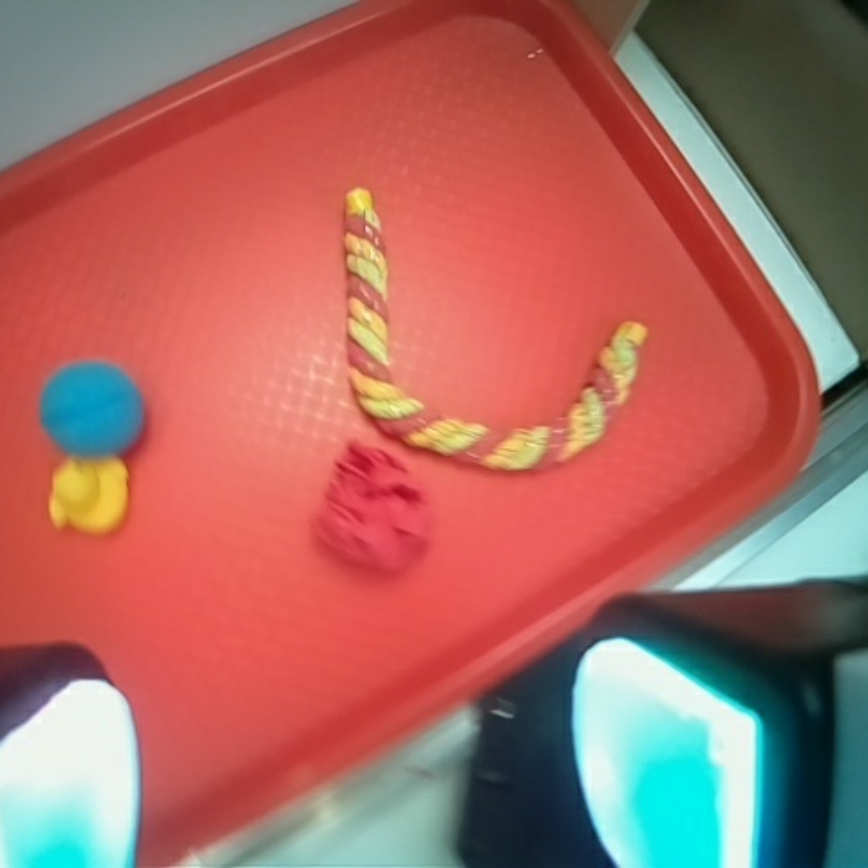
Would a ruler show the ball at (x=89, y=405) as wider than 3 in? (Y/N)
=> N
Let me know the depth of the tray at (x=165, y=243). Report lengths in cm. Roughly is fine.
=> 26
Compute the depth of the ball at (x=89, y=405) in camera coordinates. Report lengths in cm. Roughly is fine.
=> 22
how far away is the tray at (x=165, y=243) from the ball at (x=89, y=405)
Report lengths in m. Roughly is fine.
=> 0.08
